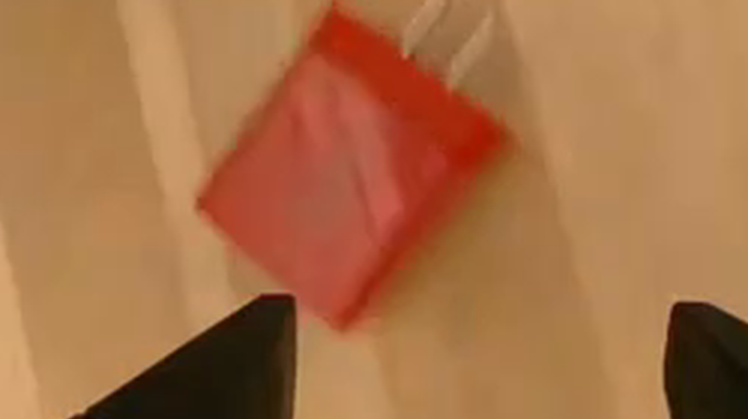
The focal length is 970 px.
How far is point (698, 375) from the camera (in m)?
0.095
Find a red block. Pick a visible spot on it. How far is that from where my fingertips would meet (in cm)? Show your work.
Where the fingertips would meet: at (478, 341), depth ≈ 11.0 cm
Red block: at (354, 163), depth ≈ 20.3 cm
Forward = object depth − fingertip depth = 20.3 − 11.0 = 9.3 cm
Right of the fingertips ≈ -1.7 cm
Down from the fingertips ≈ -2.1 cm
Distance = √(forward² + right² + down²) = √(9.3² + (-1.7)² + (-2.1)²) = 9.7 cm
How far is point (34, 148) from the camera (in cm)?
25.4
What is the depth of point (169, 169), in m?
0.243
